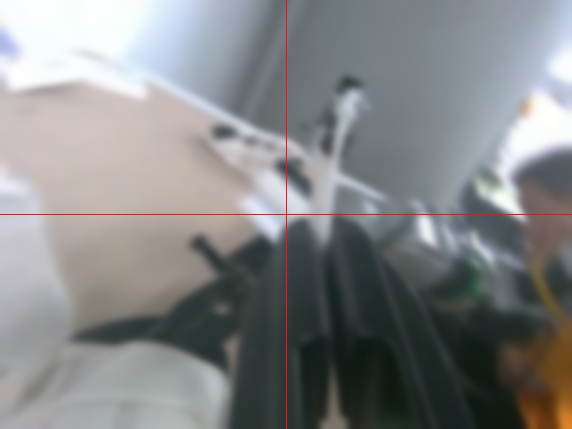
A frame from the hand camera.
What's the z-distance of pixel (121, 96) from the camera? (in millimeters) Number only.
567
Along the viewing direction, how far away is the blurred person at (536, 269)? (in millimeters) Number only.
308
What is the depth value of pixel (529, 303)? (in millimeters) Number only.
306
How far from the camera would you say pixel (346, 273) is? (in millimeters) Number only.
66
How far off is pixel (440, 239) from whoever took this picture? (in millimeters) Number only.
285
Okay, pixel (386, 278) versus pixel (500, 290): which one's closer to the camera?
pixel (386, 278)
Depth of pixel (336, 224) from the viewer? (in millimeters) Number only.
78
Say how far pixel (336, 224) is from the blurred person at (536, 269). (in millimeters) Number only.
314
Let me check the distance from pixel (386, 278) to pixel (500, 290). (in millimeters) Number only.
304
